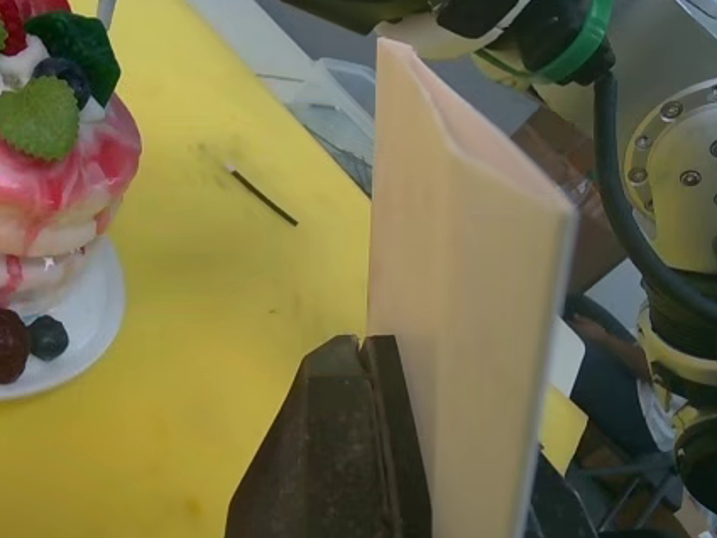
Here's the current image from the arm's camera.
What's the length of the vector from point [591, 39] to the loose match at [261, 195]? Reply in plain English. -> Roughly 24.1 cm.
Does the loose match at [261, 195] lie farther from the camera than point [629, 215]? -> Yes.
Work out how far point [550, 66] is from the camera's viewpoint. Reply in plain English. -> That's 17.6 cm.
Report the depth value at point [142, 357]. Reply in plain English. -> I'd say 23.2 cm.
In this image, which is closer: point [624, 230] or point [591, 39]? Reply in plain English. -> Point [591, 39] is closer.
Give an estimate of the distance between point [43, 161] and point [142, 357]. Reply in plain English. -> Looks like 9.1 cm.
